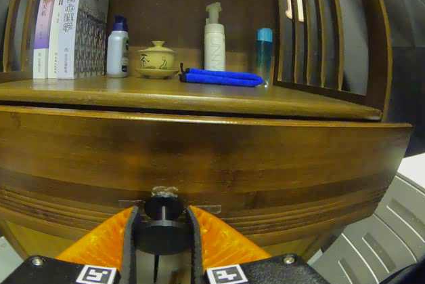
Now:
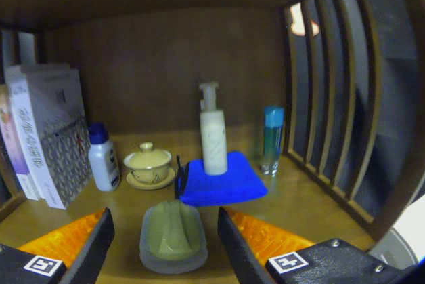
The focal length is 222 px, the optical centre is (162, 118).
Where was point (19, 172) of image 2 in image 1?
[39, 46]
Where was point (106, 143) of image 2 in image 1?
[125, 32]
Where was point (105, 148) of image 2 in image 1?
[124, 35]
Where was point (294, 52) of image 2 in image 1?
[282, 3]
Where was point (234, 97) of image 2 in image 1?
[233, 28]
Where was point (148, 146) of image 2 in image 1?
[160, 42]
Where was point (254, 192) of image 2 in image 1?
[250, 79]
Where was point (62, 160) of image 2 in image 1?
[85, 38]
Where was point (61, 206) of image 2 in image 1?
[71, 75]
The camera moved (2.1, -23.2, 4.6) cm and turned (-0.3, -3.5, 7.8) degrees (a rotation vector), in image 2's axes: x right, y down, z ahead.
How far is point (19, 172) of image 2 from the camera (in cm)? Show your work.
In image 1: (39, 46)
Lens distortion: too large to triangulate
Depth by eye ≈ 31.8 cm
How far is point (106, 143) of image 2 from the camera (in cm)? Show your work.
In image 1: (125, 32)
Lens distortion: too large to triangulate
Depth by eye ≈ 36.0 cm
